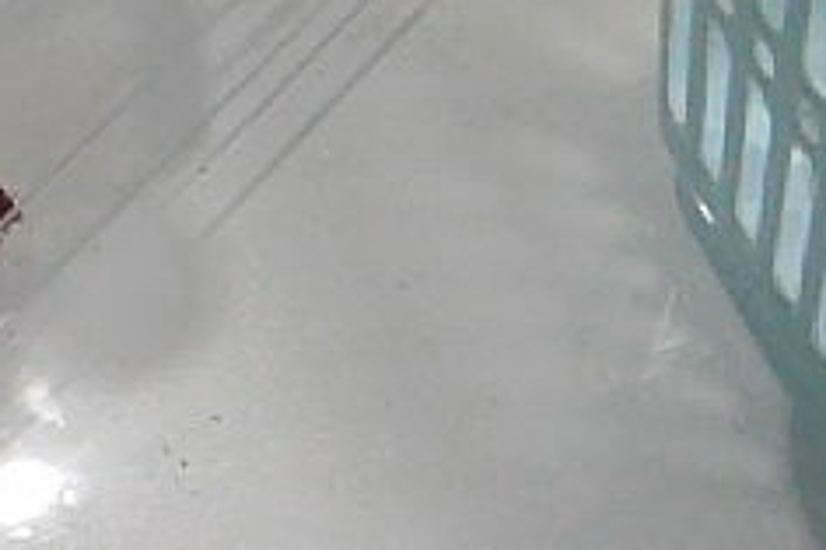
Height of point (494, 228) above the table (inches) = 0.0
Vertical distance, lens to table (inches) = 14.3
